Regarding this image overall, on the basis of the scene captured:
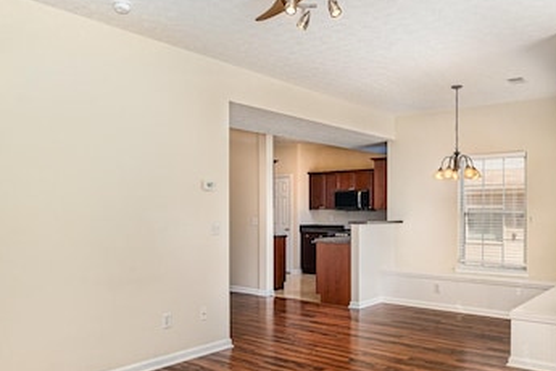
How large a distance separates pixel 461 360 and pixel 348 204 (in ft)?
17.6

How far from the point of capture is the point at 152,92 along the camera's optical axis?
14.4 feet

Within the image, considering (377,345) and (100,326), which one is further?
(377,345)

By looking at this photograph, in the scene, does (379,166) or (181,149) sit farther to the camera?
(379,166)

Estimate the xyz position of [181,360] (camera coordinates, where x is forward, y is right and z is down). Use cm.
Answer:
(444, -87, 158)

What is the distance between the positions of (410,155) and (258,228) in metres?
2.61

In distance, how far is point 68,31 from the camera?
12.6ft

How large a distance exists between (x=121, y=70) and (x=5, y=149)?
3.69 feet

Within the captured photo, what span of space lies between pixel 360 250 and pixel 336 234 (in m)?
3.00

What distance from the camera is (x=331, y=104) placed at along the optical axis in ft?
20.6

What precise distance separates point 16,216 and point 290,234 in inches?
294

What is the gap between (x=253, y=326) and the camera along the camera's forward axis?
5.78 m

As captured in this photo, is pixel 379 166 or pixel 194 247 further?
pixel 379 166

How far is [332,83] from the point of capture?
564cm

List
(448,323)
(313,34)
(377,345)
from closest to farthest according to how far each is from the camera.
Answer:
(313,34)
(377,345)
(448,323)

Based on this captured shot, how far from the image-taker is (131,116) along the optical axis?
4212 millimetres

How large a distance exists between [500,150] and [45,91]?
542 centimetres

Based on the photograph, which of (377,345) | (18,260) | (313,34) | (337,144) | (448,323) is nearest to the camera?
(18,260)

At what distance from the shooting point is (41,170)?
3.63 meters

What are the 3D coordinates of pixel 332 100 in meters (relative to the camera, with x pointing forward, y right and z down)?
(6.31, 0.69, -1.03)

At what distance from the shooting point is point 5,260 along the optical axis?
341cm

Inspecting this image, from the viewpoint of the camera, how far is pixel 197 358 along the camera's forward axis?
4.52 metres

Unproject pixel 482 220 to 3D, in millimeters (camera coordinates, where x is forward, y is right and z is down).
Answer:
(6711, 2789, 480)
